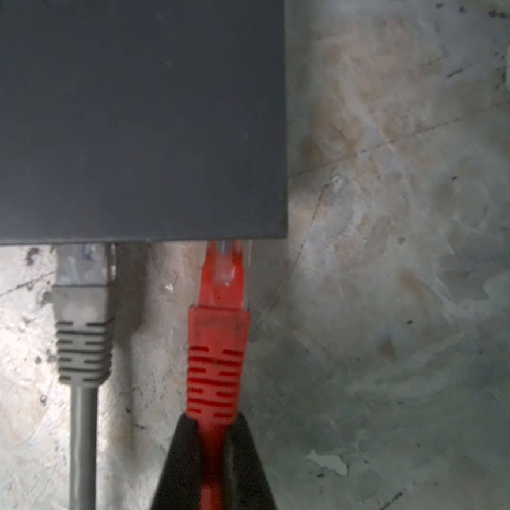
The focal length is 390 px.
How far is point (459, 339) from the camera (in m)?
0.103
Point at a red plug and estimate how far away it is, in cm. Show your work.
Position in the image: (212, 352)
Endpoints: (187, 400), (238, 402)
Apparent size = sqrt((238 - 187)^2 + (402 - 400)^2) = 51 px
Physical size: about 1.1 cm
Distance = focal length * physical size / apparent size = 390 * 1.1 / 51 = 8.4 cm
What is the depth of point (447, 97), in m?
0.101
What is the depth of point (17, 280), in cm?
10.4
